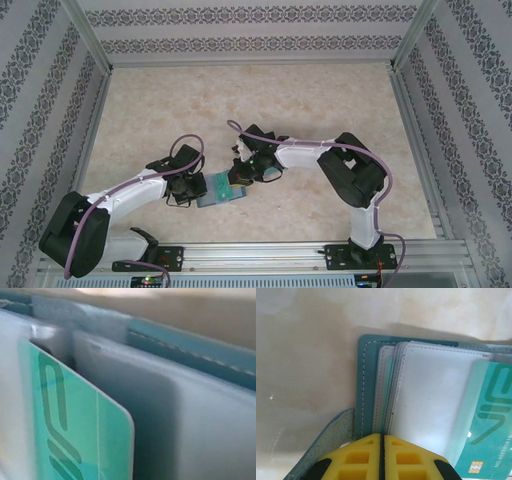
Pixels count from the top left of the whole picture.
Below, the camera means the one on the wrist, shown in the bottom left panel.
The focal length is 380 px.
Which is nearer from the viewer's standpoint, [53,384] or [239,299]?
[239,299]

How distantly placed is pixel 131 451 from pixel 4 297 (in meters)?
0.072

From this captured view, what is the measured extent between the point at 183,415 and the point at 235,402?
0.039 feet

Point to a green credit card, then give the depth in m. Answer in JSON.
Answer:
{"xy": [82, 458], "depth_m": 0.095}

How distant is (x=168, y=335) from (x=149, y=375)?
0.010 metres

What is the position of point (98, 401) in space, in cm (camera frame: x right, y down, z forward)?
(-0.6, 0.4, 8.4)

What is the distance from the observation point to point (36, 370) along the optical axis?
0.333 ft

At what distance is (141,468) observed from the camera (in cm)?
8.8

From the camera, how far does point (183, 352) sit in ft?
0.261

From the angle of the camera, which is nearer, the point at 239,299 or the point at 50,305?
the point at 239,299

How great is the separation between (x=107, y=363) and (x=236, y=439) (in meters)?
0.034

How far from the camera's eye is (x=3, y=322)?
0.357 feet

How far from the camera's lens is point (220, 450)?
7.1 cm

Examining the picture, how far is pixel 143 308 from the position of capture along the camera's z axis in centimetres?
8.8

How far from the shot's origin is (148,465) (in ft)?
0.281

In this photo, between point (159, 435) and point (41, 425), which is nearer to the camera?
point (159, 435)

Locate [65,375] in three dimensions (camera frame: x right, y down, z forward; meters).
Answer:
(-0.015, -0.002, 0.092)

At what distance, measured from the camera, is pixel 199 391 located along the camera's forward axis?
71mm
